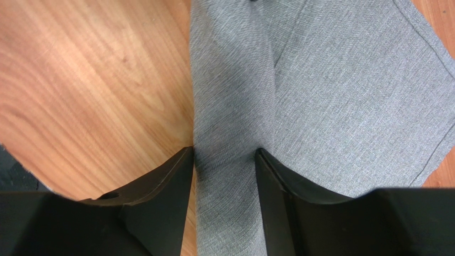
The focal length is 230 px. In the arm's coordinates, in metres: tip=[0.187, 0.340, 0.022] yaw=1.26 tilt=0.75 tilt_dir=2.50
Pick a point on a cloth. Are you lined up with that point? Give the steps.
Cloth: pixel (322, 74)
Going straight down, the gripper lands at: (223, 153)
Error right in the picture ≈ 0.077 m
Error up in the picture ≈ 0.051 m
Picture right, in the arm's axes = (cos(yaw), sin(yaw)) = (cos(1.26), sin(1.26)) = (0.306, 0.952)
Picture up, in the arm's axes = (-sin(yaw), cos(yaw)) = (-0.952, 0.306)
Move = error right × picture right + error up × picture up = 0.077 × (0.306, 0.952) + 0.051 × (-0.952, 0.306) = (-0.025, 0.089) m
New position = tip + move = (0.187, 0.340) + (-0.025, 0.089) = (0.162, 0.429) m
Length of the move = √((-0.025)² + 0.089²) = 0.092 m
Lined up (within 0.02 m)? 0.092 ≥ 0.02, so no
